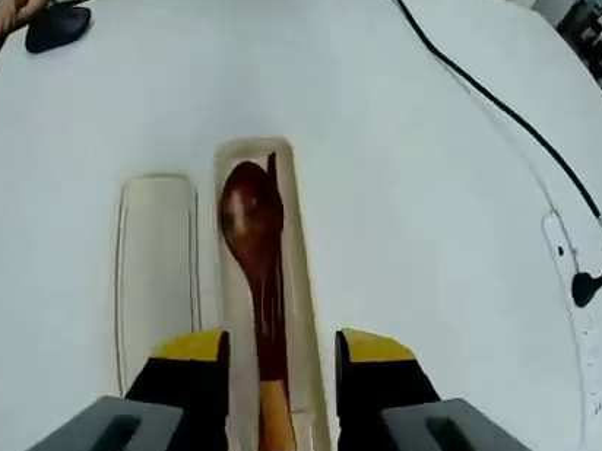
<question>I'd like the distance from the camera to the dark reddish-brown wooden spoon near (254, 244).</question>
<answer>Around 174 millimetres.</answer>
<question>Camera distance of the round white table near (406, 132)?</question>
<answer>Close to 243 millimetres.</answer>
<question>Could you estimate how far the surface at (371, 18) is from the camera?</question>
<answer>I'd estimate 301 millimetres.</answer>
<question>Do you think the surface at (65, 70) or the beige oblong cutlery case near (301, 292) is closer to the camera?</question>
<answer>The beige oblong cutlery case near (301, 292) is closer to the camera.</answer>
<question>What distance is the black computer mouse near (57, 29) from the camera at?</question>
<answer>About 212 millimetres.</answer>
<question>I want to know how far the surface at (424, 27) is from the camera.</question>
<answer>Around 315 millimetres.</answer>
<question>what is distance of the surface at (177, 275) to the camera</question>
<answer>Its depth is about 177 millimetres.</answer>
